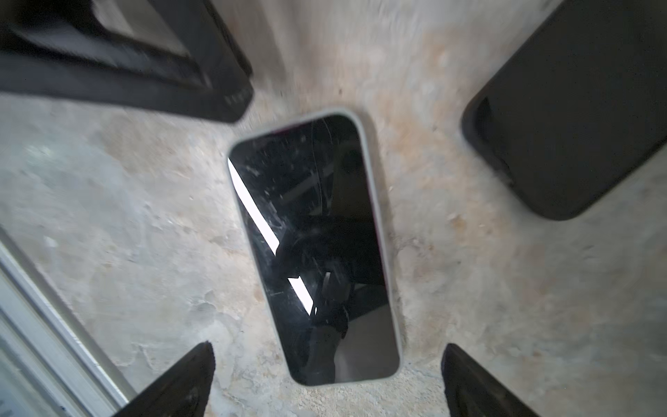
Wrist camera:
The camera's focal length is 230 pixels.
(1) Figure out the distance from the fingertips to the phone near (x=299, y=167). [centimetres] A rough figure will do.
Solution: 8 cm
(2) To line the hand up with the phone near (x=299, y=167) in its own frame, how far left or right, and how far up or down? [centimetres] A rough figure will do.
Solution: left 1 cm, then up 6 cm
